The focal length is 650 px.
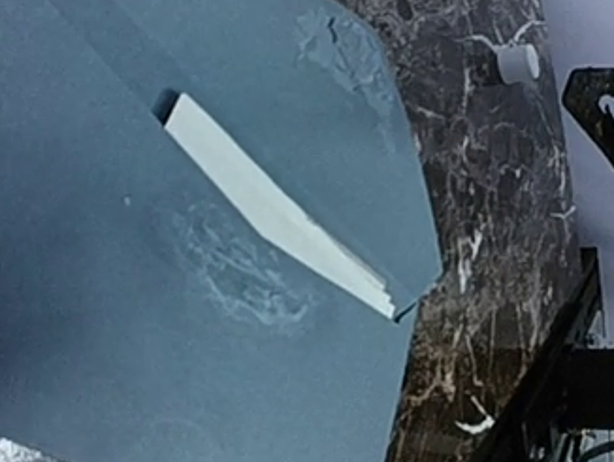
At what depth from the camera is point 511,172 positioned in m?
0.406

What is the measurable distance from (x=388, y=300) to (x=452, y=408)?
0.092m

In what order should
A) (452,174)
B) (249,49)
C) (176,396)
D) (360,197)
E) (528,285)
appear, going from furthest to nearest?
(528,285)
(452,174)
(360,197)
(249,49)
(176,396)

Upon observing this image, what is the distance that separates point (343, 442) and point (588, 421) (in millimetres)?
278

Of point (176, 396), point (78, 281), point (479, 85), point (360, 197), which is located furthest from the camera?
point (479, 85)

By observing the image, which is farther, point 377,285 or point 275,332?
point 377,285

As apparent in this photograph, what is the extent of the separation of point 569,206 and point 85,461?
1.617 feet

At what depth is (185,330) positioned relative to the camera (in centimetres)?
17.3

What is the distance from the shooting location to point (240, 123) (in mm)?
196

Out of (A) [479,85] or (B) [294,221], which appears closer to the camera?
(B) [294,221]

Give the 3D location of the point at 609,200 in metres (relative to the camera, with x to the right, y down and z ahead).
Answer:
(0.303, -0.028, 0.601)

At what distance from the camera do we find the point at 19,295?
0.133 metres

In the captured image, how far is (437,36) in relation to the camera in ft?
1.066

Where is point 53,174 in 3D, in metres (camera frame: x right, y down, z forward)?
(-0.059, -0.013, 0.142)

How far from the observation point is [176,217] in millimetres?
173

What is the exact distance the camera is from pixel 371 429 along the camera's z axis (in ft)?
0.810

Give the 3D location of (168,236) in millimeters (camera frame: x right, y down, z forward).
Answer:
(-37, 2, 170)

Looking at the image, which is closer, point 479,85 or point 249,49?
point 249,49

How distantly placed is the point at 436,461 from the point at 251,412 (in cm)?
14.5

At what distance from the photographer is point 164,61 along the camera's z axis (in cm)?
17.2

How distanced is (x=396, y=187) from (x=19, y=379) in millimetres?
182

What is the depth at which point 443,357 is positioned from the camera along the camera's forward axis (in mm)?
308

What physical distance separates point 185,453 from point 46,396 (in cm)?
4.8
